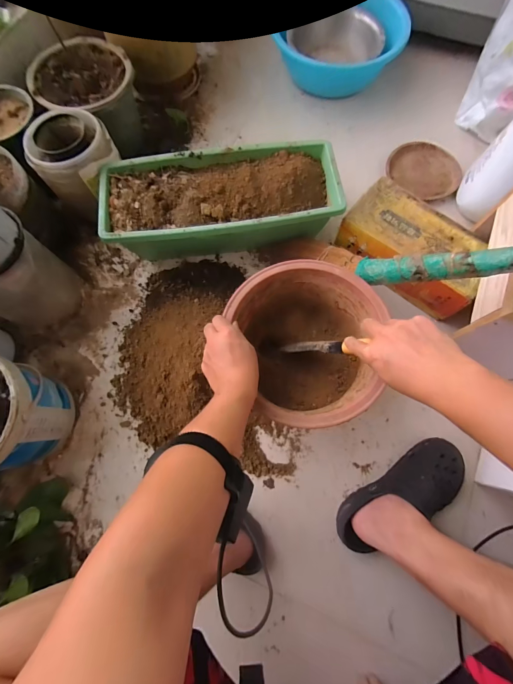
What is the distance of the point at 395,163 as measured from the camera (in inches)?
30.83

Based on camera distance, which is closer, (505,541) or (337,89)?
(505,541)

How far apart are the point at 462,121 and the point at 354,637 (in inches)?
47.49

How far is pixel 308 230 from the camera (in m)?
0.687

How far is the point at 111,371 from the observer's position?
25.56 inches

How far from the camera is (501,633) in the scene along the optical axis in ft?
1.119

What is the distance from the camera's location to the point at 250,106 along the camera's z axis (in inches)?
33.33

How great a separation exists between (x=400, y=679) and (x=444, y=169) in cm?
107.3

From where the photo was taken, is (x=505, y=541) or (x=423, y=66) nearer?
(x=505, y=541)

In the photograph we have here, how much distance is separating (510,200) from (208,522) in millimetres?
701

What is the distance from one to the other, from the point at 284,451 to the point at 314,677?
36.4cm

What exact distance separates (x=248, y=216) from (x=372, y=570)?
0.721 m

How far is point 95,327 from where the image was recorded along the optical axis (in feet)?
2.229

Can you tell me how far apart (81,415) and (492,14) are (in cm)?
131.4

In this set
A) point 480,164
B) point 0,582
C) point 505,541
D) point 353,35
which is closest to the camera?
point 0,582

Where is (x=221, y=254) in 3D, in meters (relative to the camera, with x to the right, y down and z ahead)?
(-0.086, -0.214, 0.724)

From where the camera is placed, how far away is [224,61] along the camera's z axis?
0.889 m

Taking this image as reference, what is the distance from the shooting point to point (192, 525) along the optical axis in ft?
0.758

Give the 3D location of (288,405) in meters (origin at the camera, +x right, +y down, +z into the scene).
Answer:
(0.058, 0.117, 0.545)

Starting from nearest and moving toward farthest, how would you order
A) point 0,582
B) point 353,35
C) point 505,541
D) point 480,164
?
point 0,582, point 505,541, point 480,164, point 353,35

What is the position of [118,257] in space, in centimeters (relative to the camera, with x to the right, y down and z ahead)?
(-33.7, -20.7, 72.2)

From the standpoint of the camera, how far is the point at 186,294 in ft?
2.224

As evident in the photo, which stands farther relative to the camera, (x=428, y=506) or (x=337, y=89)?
(x=337, y=89)
